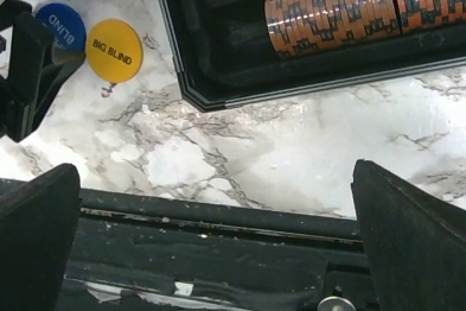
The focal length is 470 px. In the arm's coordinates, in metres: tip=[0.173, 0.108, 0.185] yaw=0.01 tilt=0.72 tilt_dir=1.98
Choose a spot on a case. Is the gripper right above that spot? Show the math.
Case: at (228, 65)
Spot straight below the gripper: (295, 100)
Gap right in the picture: about -0.047 m
Gap up in the picture: about 0.016 m
Picture right, in the arm's axes = (cos(yaw), sin(yaw)) = (cos(0.01), sin(0.01)) = (1.000, 0.010)
Picture up, in the arm's axes = (-sin(yaw), cos(yaw)) = (-0.010, 1.000)
Move = gap right * picture right + gap up * picture up = -0.047 * (1.000, 0.010) + 0.016 * (-0.010, 1.000) = (-0.047, 0.016) m
Target = tip + move = (0.173, 0.108) + (-0.047, 0.016) = (0.126, 0.124) m
Length of the move = sqrt((-0.047)^2 + 0.016^2) = 0.050 m
Lined up (within 0.02 m)? 0.050 >= 0.02, so no
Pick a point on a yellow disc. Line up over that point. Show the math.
Yellow disc: at (113, 48)
Spot straight below the gripper: (295, 100)
Gap right in the picture: about -0.148 m
Gap up in the picture: about 0.024 m
Picture right, in the arm's axes = (cos(yaw), sin(yaw)) = (cos(0.01), sin(0.01)) = (1.000, 0.010)
Picture up, in the arm's axes = (-sin(yaw), cos(yaw)) = (-0.010, 1.000)
Move = gap right * picture right + gap up * picture up = -0.148 * (1.000, 0.010) + 0.024 * (-0.010, 1.000) = (-0.148, 0.023) m
Target = tip + move = (0.173, 0.108) + (-0.148, 0.023) = (0.025, 0.131) m
Length of the move = sqrt((-0.148)^2 + 0.023^2) = 0.150 m
Lined up before the move (within 0.02 m)? 0.150 >= 0.02, so no
